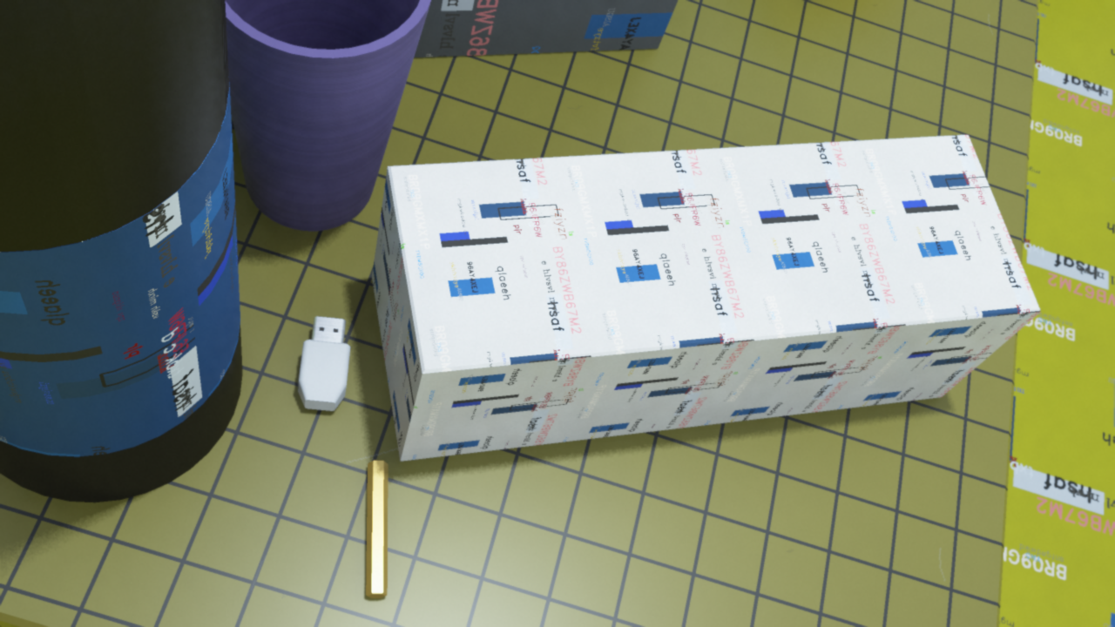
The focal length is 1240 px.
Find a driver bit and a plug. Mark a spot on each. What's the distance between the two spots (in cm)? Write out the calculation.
Driver bit: at (377, 529), depth ≈ 39.5 cm
Plug: at (324, 365), depth ≈ 41.1 cm
Gap in the image plane ≈ 5.5 cm
Depth gap = 41.1 - 39.5 = 1.6 cm
Distance = √(gap in the image plane² + depth gap²) = √(5.5² + 1.6²) = 5.7 cm
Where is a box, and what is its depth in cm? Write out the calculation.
Location: (685, 288)
Edges: (378, 315), (1010, 240)
Apparent size = √((1010 - 378)² + (315 - 240)²) = 636 px
Physical size ≈ 21.3 cm
Distance from the camera = focal length × physical size / apparent size = 1240 × 21.3 / 636 = 41.5 cm
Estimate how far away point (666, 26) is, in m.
0.507
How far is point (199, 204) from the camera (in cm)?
28.2
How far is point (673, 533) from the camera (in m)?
0.421
